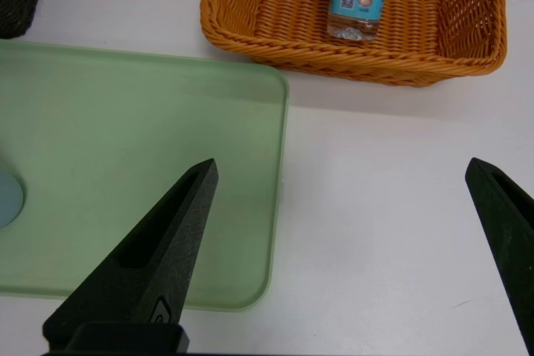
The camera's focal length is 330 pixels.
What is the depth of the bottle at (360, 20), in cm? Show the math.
Actual size ≈ 5.6 cm
Edges: (327, 20), (379, 20)
Apparent size = 379 - 327 = 52 px
Distance from the camera = focal length × actual size / apparent size = 330 × 5.6 / 52 = 35.5 cm
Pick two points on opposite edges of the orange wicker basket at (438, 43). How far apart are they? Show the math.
Actual size ≈ 28.0 cm
Edges: (211, 43), (506, 43)
Apparent size = 506 - 211 = 295 px
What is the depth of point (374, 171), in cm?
36.6
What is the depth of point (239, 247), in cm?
33.4
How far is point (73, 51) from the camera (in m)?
0.37
